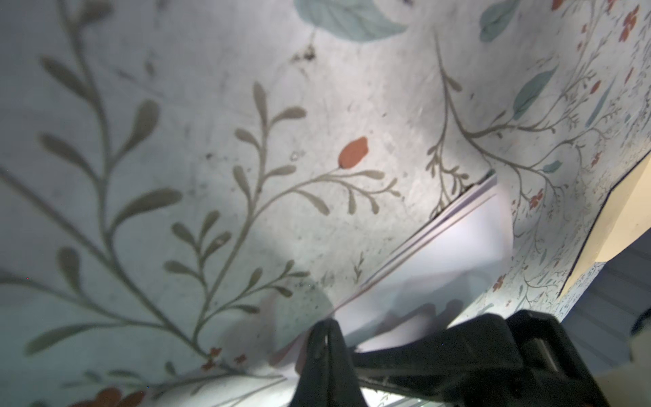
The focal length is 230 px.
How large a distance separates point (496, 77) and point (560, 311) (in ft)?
2.05

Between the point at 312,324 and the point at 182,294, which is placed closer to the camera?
the point at 182,294

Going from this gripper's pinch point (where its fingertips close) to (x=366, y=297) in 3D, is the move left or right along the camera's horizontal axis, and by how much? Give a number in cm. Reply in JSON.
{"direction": "right", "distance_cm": 1.9}

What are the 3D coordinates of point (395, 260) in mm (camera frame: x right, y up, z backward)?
(31, -24, -103)

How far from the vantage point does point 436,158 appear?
89 millimetres

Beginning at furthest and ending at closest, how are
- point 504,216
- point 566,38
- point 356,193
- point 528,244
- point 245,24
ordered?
point 528,244 > point 504,216 > point 566,38 > point 356,193 > point 245,24

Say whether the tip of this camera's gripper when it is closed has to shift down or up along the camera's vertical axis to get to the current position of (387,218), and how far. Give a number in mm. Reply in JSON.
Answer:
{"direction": "up", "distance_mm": 46}

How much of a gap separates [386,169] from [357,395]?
0.206ft

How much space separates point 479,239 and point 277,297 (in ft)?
0.40

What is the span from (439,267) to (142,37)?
0.14 metres

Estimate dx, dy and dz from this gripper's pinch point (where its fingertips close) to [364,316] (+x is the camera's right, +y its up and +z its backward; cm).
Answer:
(1.9, 0.2, -1.3)

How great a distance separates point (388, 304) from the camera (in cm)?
11.2

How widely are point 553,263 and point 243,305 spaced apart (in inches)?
13.71

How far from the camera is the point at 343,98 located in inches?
2.40

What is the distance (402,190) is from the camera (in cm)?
8.7

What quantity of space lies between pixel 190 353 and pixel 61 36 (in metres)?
0.07

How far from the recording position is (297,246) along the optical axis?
0.07m

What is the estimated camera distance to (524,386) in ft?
0.31

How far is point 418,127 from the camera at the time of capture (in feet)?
0.26

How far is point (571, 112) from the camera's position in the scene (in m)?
0.13

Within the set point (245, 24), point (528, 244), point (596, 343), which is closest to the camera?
point (245, 24)

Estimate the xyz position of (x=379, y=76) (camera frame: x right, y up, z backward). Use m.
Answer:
(0.015, 0.033, -0.063)

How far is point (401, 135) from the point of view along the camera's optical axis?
76mm

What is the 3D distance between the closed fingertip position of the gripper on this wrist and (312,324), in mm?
7

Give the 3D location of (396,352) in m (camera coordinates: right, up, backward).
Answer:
(0.032, -0.063, -0.103)

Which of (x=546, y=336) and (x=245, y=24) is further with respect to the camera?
(x=546, y=336)
